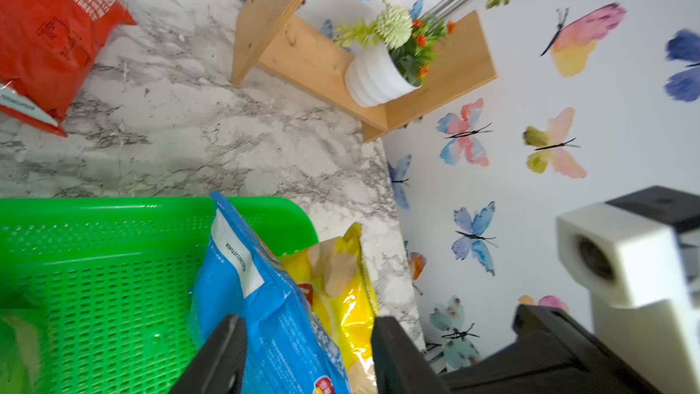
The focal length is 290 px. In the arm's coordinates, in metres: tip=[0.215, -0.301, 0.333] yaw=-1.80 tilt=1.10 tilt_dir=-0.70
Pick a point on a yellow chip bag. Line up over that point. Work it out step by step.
Yellow chip bag: pixel (328, 272)
Going straight down, the gripper lands at: (118, 318)
Error right in the picture: about 0.150 m
Error up in the picture: about 0.041 m
Picture right, in the arm's axes = (cos(yaw), sin(yaw)) = (cos(-1.80), sin(-1.80)) = (-0.227, -0.974)
Picture up, in the arm's axes = (-sin(yaw), cos(yaw)) = (0.974, -0.227)
Move = error right * picture right + error up * picture up = 0.150 * (-0.227, -0.974) + 0.041 * (0.974, -0.227) = (0.006, -0.155) m
Goal = tip + move = (0.215, -0.301) + (0.006, -0.155) = (0.221, -0.456) m
Length of the move = sqrt(0.006^2 + (-0.155)^2) = 0.155 m
Lined up to begin with (within 0.02 m)? 0.155 >= 0.02, so no
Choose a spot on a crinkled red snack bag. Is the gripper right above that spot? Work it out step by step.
Crinkled red snack bag: pixel (9, 18)
Going straight down, the gripper lands at: (118, 318)
Error right in the picture: about -0.161 m
Error up in the picture: about 0.238 m
Picture right, in the arm's axes = (cos(yaw), sin(yaw)) = (cos(-1.80), sin(-1.80)) = (-0.227, -0.974)
Picture up, in the arm's axes = (-sin(yaw), cos(yaw)) = (0.974, -0.227)
Move = error right * picture right + error up * picture up = -0.161 * (-0.227, -0.974) + 0.238 * (0.974, -0.227) = (0.268, 0.103) m
Goal = tip + move = (0.215, -0.301) + (0.268, 0.103) = (0.483, -0.198) m
Length of the move = sqrt(0.268^2 + 0.103^2) = 0.287 m
Lined up (within 0.02 m)? 0.287 >= 0.02, so no
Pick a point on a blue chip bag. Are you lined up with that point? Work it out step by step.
Blue chip bag: pixel (294, 381)
Going straight down, the gripper lands at: (118, 318)
Error right in the picture: about 0.049 m
Error up in the picture: about -0.028 m
Picture right, in the arm's axes = (cos(yaw), sin(yaw)) = (cos(-1.80), sin(-1.80)) = (-0.227, -0.974)
Picture up, in the arm's axes = (-sin(yaw), cos(yaw)) = (0.974, -0.227)
Move = error right * picture right + error up * picture up = 0.049 * (-0.227, -0.974) + (-0.028) * (0.974, -0.227) = (-0.038, -0.041) m
Goal = tip + move = (0.215, -0.301) + (-0.038, -0.041) = (0.177, -0.342) m
Length of the move = sqrt((-0.038)^2 + (-0.041)^2) = 0.056 m
Lined up (within 0.02 m)? 0.056 >= 0.02, so no
